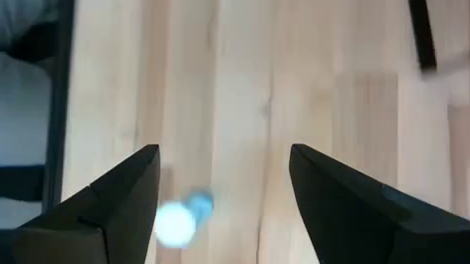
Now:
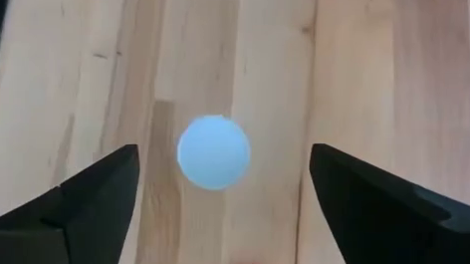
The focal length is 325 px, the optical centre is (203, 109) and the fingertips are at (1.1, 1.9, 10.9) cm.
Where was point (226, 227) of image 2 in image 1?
[210, 252]
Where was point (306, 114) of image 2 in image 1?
[264, 176]
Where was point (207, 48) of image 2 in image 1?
[194, 128]
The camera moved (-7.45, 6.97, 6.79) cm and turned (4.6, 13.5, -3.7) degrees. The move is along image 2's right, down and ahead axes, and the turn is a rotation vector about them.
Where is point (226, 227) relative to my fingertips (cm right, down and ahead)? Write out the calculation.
In image 1: (210, 252)
Lens distortion: small
Corrected for the turn = (210, 252) rotated by (-4.6, -13.5, 3.7) degrees = (120, 286)
Shift in x = 120 - 226 = -106 px
Pixels from centre = 120 - 203 = -83 px
Depth = (focal length * move right - pixels from centre * move ahead) / shift = (325 * (-7.45) - (-83) * 6.79) / (-106) = (-2421.25 - (-563.57)) / (-106) = -1857.68 / (-106) = 17.5 cm
Right of the camera = (x - centre x) * depth / focal length = (226 - 203) * 17.5 / 325 = 1.2 cm
Down from the camera = (y - centre y) * depth / focal length = (227 - 109) * 17.5 / 325 = 6.4 cm
From the fingertips = (right, down, depth) - fingertips = (1.2, 6.4, 17.5) - (1.1, 1.9, 10.9) = (0.1, 4.5, 6.6) cm
Between the fingers? no
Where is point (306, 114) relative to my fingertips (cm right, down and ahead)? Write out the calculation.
In image 1: (264, 176)
Lens distortion: small
Corrected for the turn = (264, 176) rotated by (-4.6, -13.5, 3.7) degrees = (182, 204)
Shift in x = 182 - 306 = -124 px
Pixels from centre = 182 - 203 = -21 px
Depth = (focal length * move right - pixels from centre * move ahead) / shift = (325 * (-7.45) - (-21) * 6.79) / (-124) = (-2421.25 - (-142.59)) / (-124) = -2278.66 / (-124) = 18.4 cm
Right of the camera = (x - centre x) * depth / focal length = (306 - 203) * 18.4 / 325 = 5.8 cm
Down from the camera = (y - centre y) * depth / focal length = (114 - 109) * 18.4 / 325 = 0.3 cm
From the fingertips = (right, down, depth) - fingertips = (5.8, 0.3, 18.4) - (1.1, 1.9, 10.9) = (4.7, -1.6, 7.5) cm
Between the fingers? no
